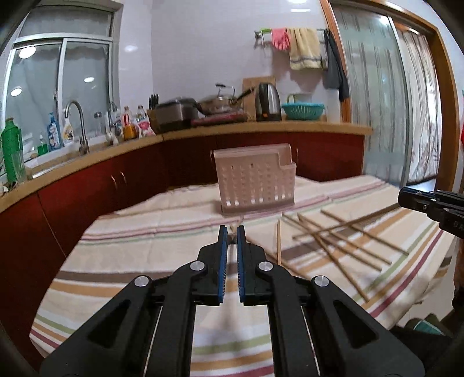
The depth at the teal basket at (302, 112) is 93cm.
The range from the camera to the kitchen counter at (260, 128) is 77cm.
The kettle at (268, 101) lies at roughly 86cm from the camera.
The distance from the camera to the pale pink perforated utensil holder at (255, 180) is 39cm.
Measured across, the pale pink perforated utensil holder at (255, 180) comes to 18cm.
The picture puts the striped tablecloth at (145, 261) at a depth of 28cm.
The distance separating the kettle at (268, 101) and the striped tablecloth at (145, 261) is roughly 89cm.
